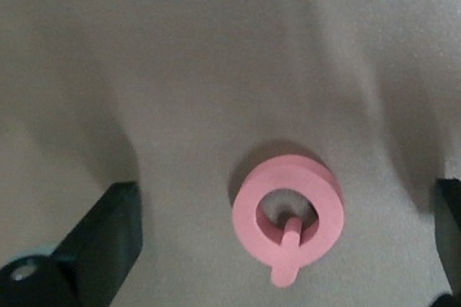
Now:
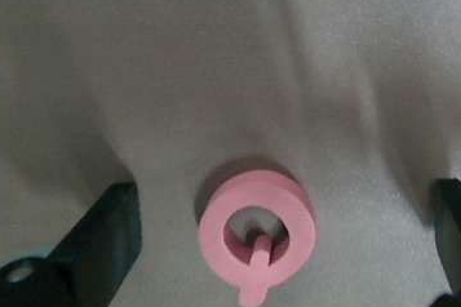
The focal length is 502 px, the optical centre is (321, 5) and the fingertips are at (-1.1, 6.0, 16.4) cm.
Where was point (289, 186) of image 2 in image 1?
[318, 170]
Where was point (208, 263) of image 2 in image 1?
[242, 243]
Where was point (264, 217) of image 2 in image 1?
[294, 199]
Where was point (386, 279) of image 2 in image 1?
[414, 262]
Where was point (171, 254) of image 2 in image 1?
[206, 234]
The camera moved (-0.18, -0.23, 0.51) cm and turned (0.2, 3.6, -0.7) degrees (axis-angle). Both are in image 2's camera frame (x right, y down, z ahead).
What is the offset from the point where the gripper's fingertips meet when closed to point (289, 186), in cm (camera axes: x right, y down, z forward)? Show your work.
In image 1: (318, 170)
Lens distortion: small
Without the rotation = (318, 170) rotated by (-0.2, -3.6, 0.7) degrees = (284, 172)
Shift in y = 172 - 186 = -14 px
Pixels from centre = 172 - 5 = 167 px
Depth = (focal length × move down - pixels from centre × move ahead) / shift = (502 × (-0.23) - 167 × 0.51) / (-14) = (-115.46 - 85.17) / (-14) = -200.63 / (-14) = 14.3 cm
Right of the camera = (x - centre x) × depth / focal length = (289 - 321) × 14.3 / 502 = -0.9 cm
Down from the camera = (y - centre y) × depth / focal length = (186 - 5) × 14.3 / 502 = 5.2 cm
From the fingertips = (right, down, depth) - fingertips = (-0.9, 5.2, 14.3) - (-1.1, 6.0, 16.4) = (0.2, -0.8, -2.1) cm
Would closing now pinch that exact spot? maybe
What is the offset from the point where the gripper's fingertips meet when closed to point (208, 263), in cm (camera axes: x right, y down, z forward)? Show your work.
In image 1: (242, 243)
Lens distortion: small
Without the rotation = (242, 243) rotated by (-0.2, -3.6, 0.7) degrees = (206, 247)
Shift in y = 247 - 263 = -16 px
Pixels from centre = 247 - 5 = 242 px
Depth = (focal length × move down - pixels from centre × move ahead) / shift = (502 × (-0.23) - 242 × 0.51) / (-16) = (-115.46 - 123.42) / (-16) = -238.88 / (-16) = 14.9 cm
Right of the camera = (x - centre x) × depth / focal length = (208 - 321) × 14.9 / 502 = -3.4 cm
Down from the camera = (y - centre y) × depth / focal length = (263 - 5) × 14.9 / 502 = 7.7 cm
From the fingertips = (right, down, depth) - fingertips = (-3.4, 7.7, 14.9) - (-1.1, 6.0, 16.4) = (-2.3, 1.7, -1.5) cm
Would closing now pinch that exact spot? maybe
